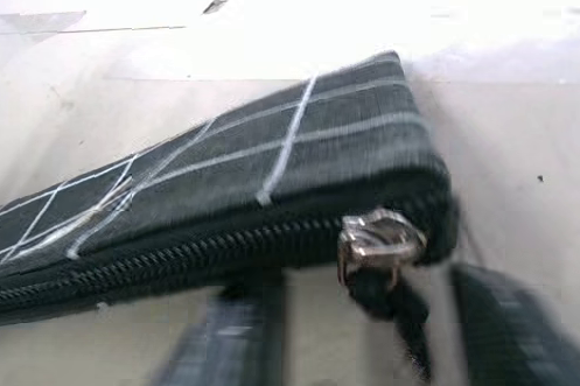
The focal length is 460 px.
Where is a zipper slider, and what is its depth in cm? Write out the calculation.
Pixel: (379, 238)
Edge pixels: (337, 245), (423, 250)
Size in the image = √((423 - 337)² + (250 - 245)²) = 86 px
Real size ≈ 1.5 cm
Depth = focal length · real size / size in the image = 460 · 1.5 / 86 = 8.0 cm
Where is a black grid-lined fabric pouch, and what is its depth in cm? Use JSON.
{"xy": [250, 191], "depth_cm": 8.6}
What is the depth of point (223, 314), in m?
0.070
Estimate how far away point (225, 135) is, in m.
0.132
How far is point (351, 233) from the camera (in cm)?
7.6
